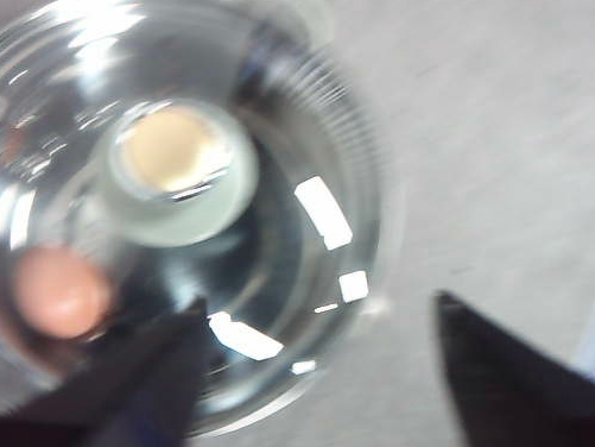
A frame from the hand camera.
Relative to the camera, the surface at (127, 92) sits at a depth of 341 mm.
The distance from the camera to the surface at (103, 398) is 86 mm.
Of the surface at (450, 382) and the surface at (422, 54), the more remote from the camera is the surface at (422, 54).
